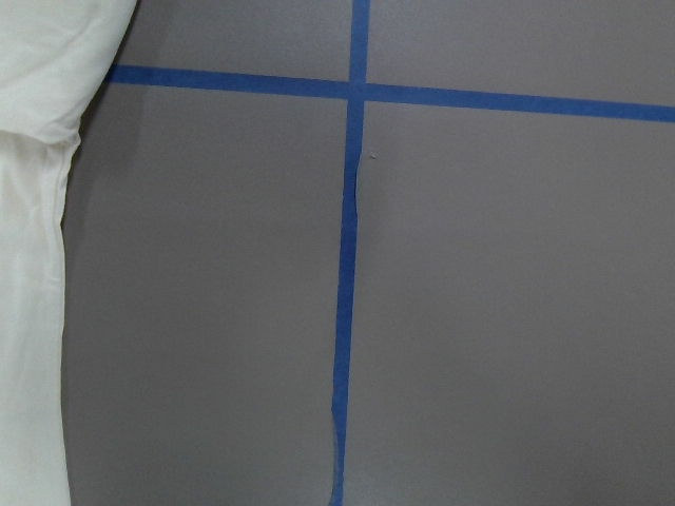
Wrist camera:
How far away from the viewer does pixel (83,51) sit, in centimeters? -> 26.0 centimeters
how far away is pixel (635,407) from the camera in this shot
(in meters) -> 0.321 meters
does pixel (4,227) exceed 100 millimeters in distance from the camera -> yes
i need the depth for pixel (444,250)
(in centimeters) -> 30.0 centimeters
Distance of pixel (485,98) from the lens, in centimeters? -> 29.7 centimeters
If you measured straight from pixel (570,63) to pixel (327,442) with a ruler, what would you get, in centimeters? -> 27.8 centimeters
